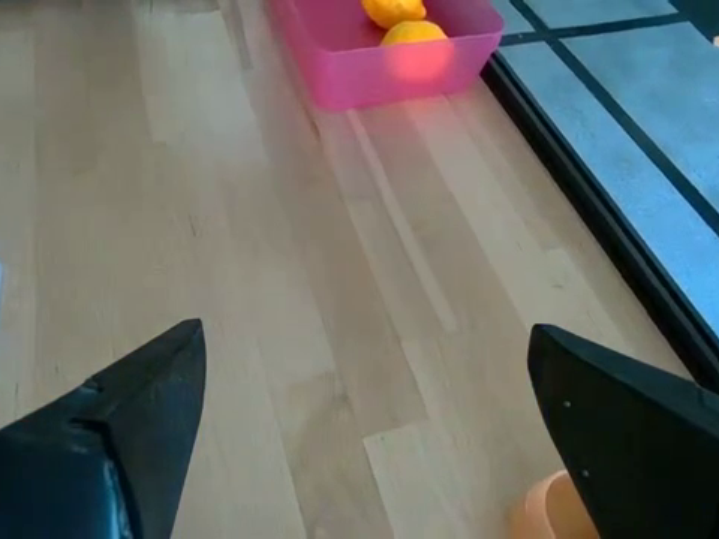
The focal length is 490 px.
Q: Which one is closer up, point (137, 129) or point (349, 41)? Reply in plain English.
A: That's point (137, 129).
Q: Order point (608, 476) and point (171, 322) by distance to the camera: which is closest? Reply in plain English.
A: point (608, 476)
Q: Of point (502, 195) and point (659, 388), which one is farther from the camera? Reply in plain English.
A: Farther: point (502, 195)
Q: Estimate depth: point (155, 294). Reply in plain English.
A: Roughly 13.3 inches.
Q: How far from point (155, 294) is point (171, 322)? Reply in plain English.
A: Best guess: 1.0 inches.
